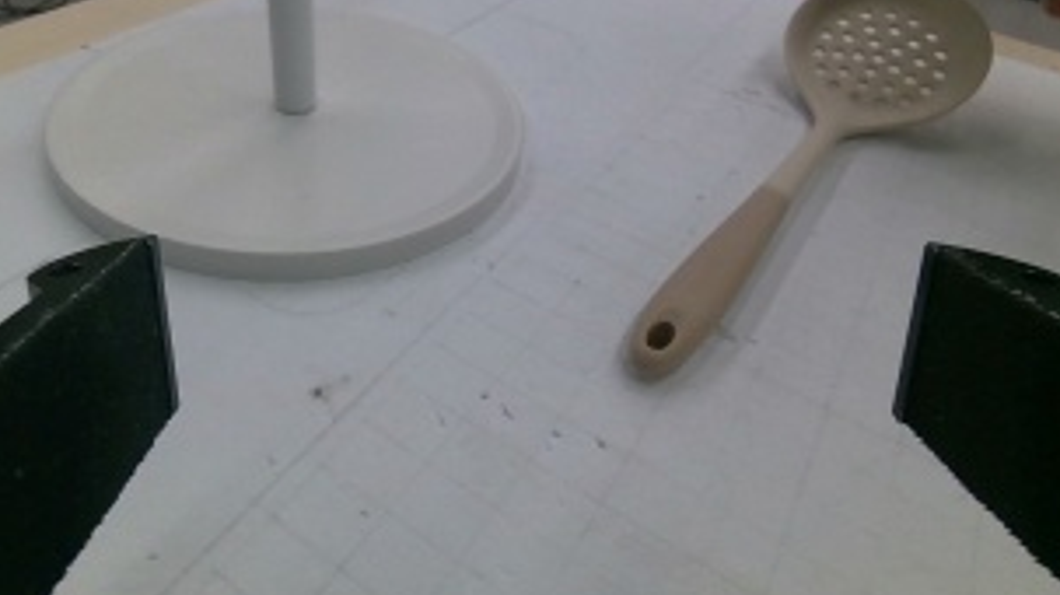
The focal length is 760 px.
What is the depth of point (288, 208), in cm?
29.4
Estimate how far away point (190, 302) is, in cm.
26.5
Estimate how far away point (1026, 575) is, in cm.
21.7
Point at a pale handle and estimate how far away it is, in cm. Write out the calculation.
Position in the image: (687, 306)
Edge pixels: (711, 231), (754, 267)
Span in the image = sqrt((754 - 711)^2 + (267 - 231)^2) = 56 px
Physical span ≈ 2.1 cm
Depth = focal length * physical span / span in the image = 760 * 2.1 / 56 = 28.5 cm
